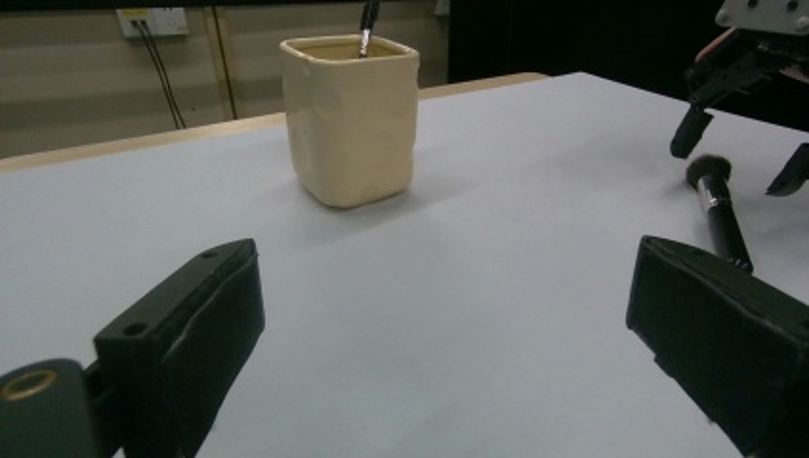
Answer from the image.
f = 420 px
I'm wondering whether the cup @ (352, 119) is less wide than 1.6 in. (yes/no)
no
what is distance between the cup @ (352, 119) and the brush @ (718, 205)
11.2 in
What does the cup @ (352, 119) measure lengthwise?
5.4 in
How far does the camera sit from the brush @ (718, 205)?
12.4 in
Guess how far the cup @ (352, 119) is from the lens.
10.7 in
